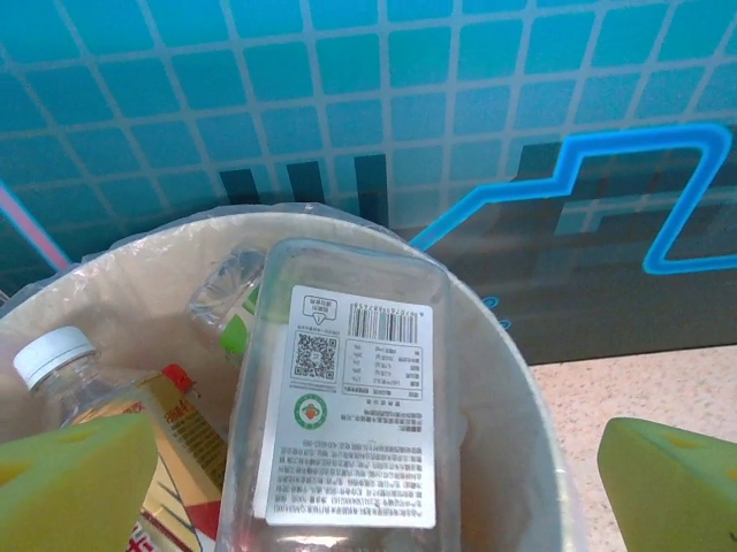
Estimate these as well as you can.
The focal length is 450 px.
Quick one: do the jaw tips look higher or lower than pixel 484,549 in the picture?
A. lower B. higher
B.

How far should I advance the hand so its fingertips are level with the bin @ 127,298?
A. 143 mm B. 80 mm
A.

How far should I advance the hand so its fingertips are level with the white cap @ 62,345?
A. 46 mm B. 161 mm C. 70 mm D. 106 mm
D.

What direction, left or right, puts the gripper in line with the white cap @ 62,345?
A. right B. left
B.

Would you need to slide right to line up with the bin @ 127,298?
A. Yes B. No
B.

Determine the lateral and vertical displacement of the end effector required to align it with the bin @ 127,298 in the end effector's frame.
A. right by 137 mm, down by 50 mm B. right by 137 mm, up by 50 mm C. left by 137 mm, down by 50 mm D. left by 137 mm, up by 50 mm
C.

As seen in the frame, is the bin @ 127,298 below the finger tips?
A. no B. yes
A.

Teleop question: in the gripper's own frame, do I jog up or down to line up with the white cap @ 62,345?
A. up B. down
B.

